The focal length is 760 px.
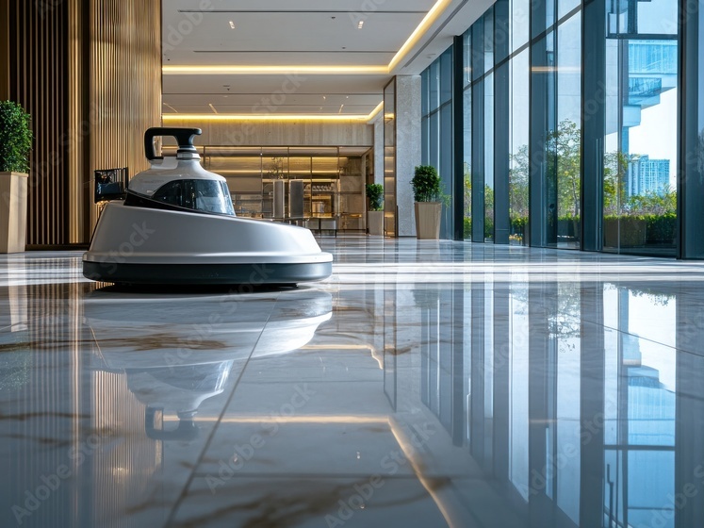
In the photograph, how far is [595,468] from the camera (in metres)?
1.06

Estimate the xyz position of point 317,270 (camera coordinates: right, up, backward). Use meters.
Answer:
(-0.19, -0.03, -4.10)

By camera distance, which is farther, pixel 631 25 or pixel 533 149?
pixel 533 149

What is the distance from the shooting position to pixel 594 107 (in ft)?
36.3

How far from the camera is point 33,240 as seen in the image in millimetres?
10476

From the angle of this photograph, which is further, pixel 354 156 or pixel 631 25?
pixel 354 156

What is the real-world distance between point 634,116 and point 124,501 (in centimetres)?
1016

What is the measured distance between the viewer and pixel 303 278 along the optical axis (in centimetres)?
400

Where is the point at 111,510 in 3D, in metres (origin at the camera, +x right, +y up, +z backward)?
(-0.28, -0.28, -0.86)

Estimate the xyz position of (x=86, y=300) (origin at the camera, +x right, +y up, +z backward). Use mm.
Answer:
(-1240, -170, -3471)

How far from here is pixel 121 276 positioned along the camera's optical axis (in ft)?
12.5

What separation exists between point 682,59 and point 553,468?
343 inches

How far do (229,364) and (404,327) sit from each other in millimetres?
910

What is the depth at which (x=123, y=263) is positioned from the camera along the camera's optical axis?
3.75m

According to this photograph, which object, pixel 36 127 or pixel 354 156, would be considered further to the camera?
pixel 354 156

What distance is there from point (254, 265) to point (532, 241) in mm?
10495

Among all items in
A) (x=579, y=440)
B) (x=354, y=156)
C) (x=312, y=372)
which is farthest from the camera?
(x=354, y=156)

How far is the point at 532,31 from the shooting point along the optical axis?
13.4 meters

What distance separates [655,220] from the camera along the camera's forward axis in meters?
9.66

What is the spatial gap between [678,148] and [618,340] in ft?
24.1

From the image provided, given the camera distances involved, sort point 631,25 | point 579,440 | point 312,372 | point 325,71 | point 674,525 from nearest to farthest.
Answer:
point 674,525
point 579,440
point 312,372
point 631,25
point 325,71

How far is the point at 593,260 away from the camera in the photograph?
852 centimetres

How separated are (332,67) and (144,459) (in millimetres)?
20426
